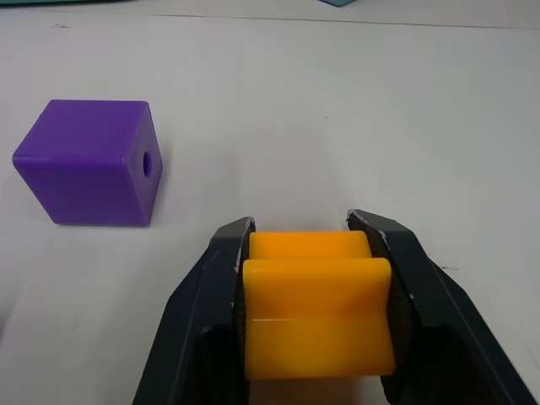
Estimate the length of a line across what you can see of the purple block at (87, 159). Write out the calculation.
Real size ≈ 4.2 cm
Opposite edges: (86, 225), (88, 100)
Size in pixels = √((88 - 86)² + (225 - 100)²) = 125 px
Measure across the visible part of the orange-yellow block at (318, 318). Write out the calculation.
Real size ≈ 3.3 cm
Opposite edges: (316, 232), (320, 378)
Size in pixels = √((320 - 316)² + (378 - 232)²) = 146 px
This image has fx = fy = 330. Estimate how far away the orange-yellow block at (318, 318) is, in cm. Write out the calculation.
Depth = focal length · real size / size in pixels = 330 · 3.3 / 146 = 7.5 cm
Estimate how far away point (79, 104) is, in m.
0.107
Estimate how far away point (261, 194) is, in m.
0.132
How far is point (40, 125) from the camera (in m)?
0.099
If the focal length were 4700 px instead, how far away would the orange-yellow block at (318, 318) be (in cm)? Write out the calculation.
Depth = focal length · real size / size in pixels = 4700 · 3.3 / 146 = 106.2 cm
